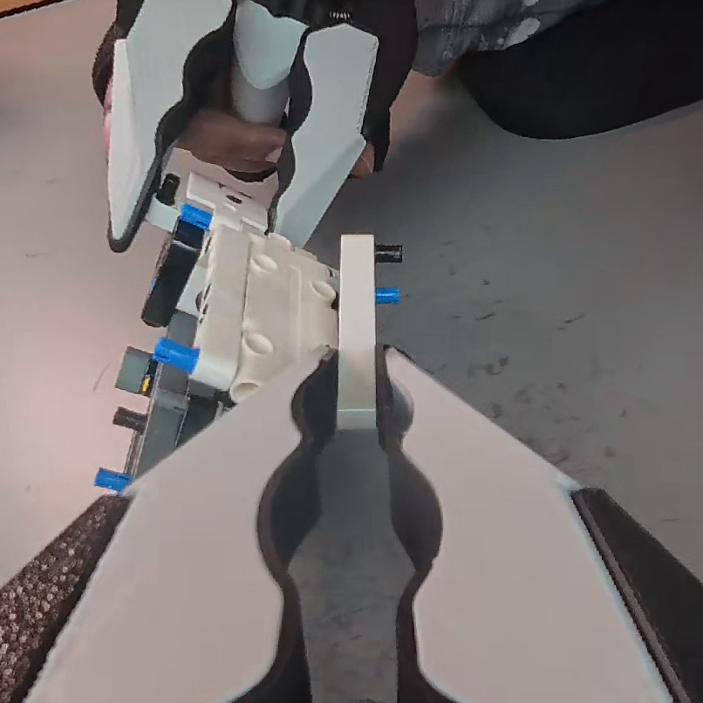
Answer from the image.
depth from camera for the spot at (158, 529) 89 millimeters
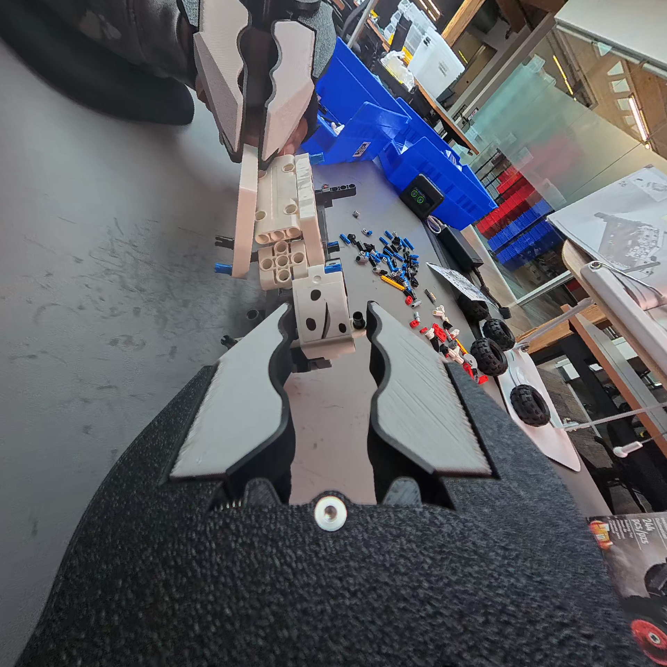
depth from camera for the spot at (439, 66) 3469 millimeters
